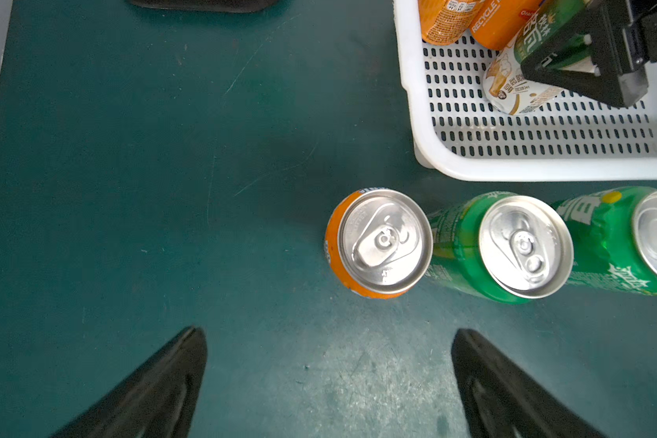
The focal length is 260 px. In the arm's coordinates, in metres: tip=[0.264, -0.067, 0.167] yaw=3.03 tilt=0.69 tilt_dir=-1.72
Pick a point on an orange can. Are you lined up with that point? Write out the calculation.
Orange can: at (379, 237)
Spot straight below the gripper: (325, 291)
Offset right in the image ~ 0.029 m
Offset up in the image ~ 0.039 m
Image right, in the arm's axes = (cos(yaw), sin(yaw)) = (cos(3.03), sin(3.03)) = (-0.994, 0.111)
Image up, in the arm's axes = (-sin(yaw), cos(yaw)) = (-0.111, -0.994)
Move = offset right * image right + offset up * image up = 0.029 * (-0.994, 0.111) + 0.039 * (-0.111, -0.994) = (-0.033, -0.036) m
Target = tip + move = (0.264, -0.067) + (-0.033, -0.036) = (0.231, -0.103) m
Length of the move = sqrt((-0.033)**2 + (-0.036)**2) = 0.049 m
Lined up (within 0.02 m)? 0.049 >= 0.02, so no
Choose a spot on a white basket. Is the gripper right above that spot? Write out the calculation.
White basket: at (578, 140)
Spot straight below the gripper: (325, 291)
Offset right in the image ~ 0.267 m
Offset up in the image ~ 0.140 m
Image right, in the arm's axes = (cos(yaw), sin(yaw)) = (cos(3.03), sin(3.03)) = (-0.994, 0.111)
Image up, in the arm's axes = (-sin(yaw), cos(yaw)) = (-0.111, -0.994)
Move = offset right * image right + offset up * image up = 0.267 * (-0.994, 0.111) + 0.140 * (-0.111, -0.994) = (-0.281, -0.110) m
Target = tip + move = (0.264, -0.067) + (-0.281, -0.110) = (-0.017, -0.177) m
Length of the move = sqrt((-0.281)**2 + (-0.110)**2) = 0.302 m
Lined up (within 0.02 m)? 0.302 >= 0.02, so no
